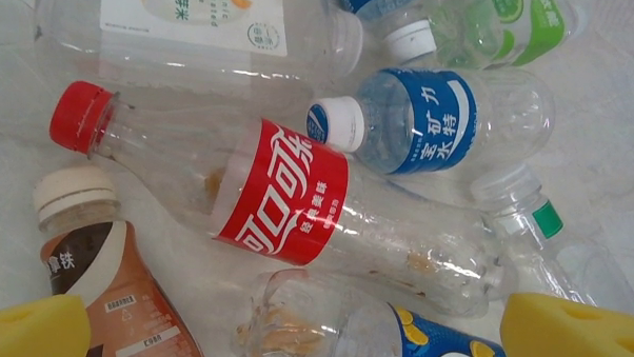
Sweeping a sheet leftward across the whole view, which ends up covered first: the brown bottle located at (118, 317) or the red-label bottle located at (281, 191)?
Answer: the red-label bottle
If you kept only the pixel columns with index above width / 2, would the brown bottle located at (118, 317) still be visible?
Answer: no
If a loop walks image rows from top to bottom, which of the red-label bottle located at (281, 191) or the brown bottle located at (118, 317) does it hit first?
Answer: the red-label bottle
